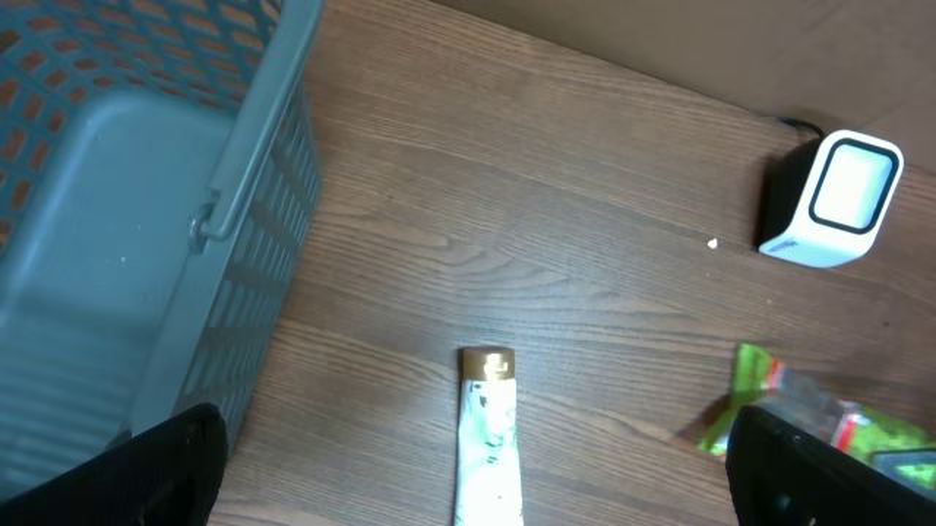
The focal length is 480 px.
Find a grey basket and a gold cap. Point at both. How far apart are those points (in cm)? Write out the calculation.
Grey basket: pixel (161, 161), depth ≈ 45.8 cm
Gold cap: pixel (486, 363), depth ≈ 43.0 cm
Difference in the image plane ≈ 36.7 cm
Depth difference = 45.8 − 43.0 = 2.8 cm
Straight-line distance = √(difference in the image plane² + depth difference²) = √(36.7² + 2.8²) = 36.8 cm
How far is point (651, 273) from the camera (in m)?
0.51
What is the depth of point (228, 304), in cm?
27.2
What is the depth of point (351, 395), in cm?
44.7
